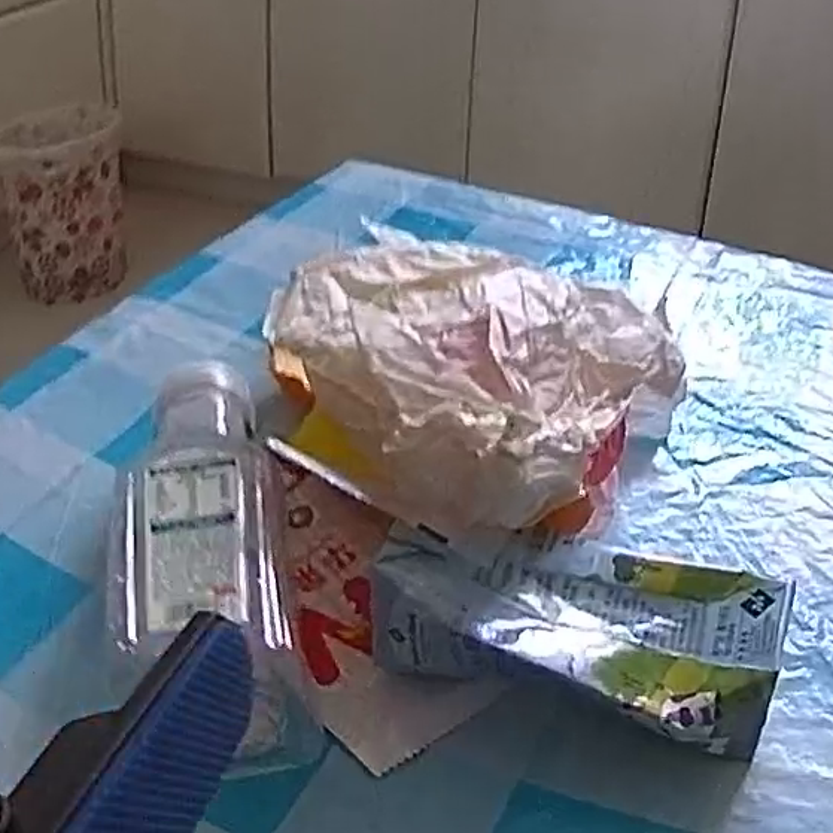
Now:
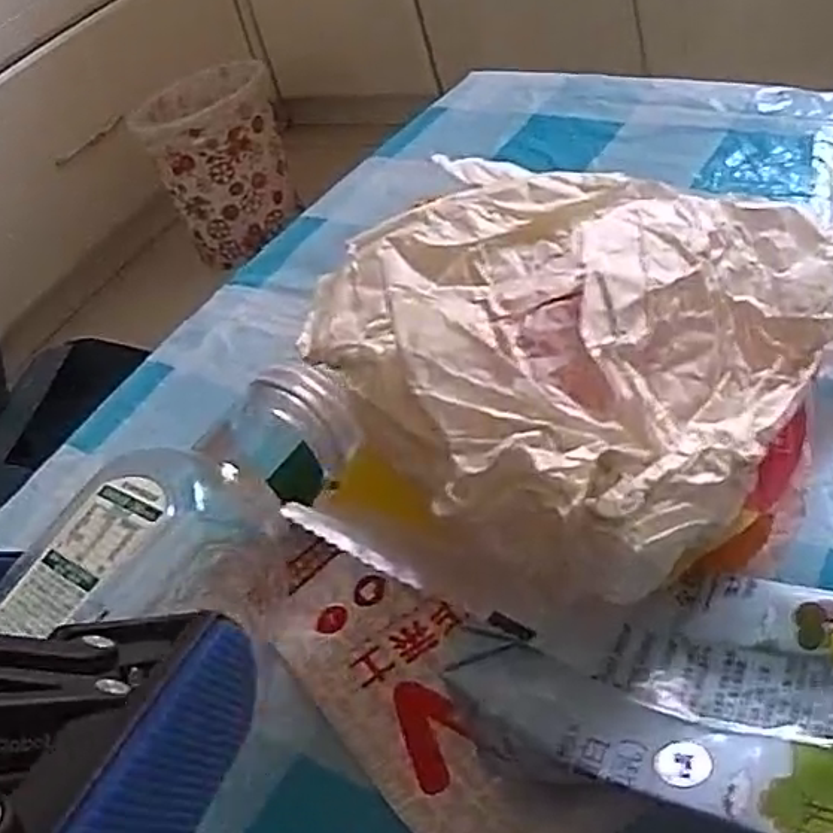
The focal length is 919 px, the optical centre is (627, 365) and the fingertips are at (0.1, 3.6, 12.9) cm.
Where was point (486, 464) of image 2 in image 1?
[425, 421]
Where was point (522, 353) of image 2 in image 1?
[442, 356]
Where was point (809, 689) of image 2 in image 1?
[622, 608]
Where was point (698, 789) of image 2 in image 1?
[550, 657]
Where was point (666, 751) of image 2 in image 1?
[526, 633]
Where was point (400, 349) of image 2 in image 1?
[358, 342]
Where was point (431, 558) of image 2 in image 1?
[372, 483]
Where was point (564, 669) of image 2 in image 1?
[457, 572]
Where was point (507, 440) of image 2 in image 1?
[440, 406]
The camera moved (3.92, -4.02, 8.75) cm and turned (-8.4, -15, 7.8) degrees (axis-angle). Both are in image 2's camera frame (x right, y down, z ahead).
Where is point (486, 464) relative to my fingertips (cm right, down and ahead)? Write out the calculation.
Same point in image 1: (425, 421)
Lens distortion: small
With the camera's turn undone = (425, 421) rotated by (8.4, 15, -7.8) degrees = (669, 296)
Parallax in x = 669 - 486 = 183 px
Pixels from centre = 669 - 627 = 42 px
Depth = (focal length * move right - pixels from centre * move ahead) / parallax = (919 * 3.92 - 42 * 8.75) / 183 = (3602.48 - 367.5) / 183 = 3234.98 / 183 = 17.7 cm
Right of the camera = (x - centre x) * depth / focal length = (486 - 627) * 17.7 / 919 = -2.7 cm
Down from the camera = (y - centre y) * depth / focal length = (464 - 365) * 17.7 / 919 = 1.9 cm
From the fingertips = (right, down, depth) - fingertips = (-2.7, 1.9, 17.7) - (0.1, 3.6, 12.9) = (-2.8, -1.7, 4.8) cm
Would the fingertips close on that exact spot? no
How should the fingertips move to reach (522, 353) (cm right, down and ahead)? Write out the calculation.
Same point in image 1: (442, 356)
Lens distortion: small
With the camera's turn undone = (442, 356) rotated by (8.4, 15, -7.8) degrees = (675, 230)
Parallax in x = 675 - 522 = 153 px
Pixels from centre = 675 - 627 = 48 px
Depth = (focal length * move right - pixels from centre * move ahead) / parallax = (919 * 3.92 - 48 * 8.75) / 153 = (3602.48 - 420) / 153 = 3182.48 / 153 = 20.8 cm
Right of the camera = (x - centre x) * depth / focal length = (522 - 627) * 20.8 / 919 = -2.4 cm
Down from the camera = (y - centre y) * depth / focal length = (353 - 365) * 20.8 / 919 = -0.3 cm
From the fingertips = (right, down, depth) - fingertips = (-2.4, -0.3, 20.8) - (0.1, 3.6, 12.9) = (-2.5, -3.9, 7.9) cm
Would the fingertips close on that exact spot? no
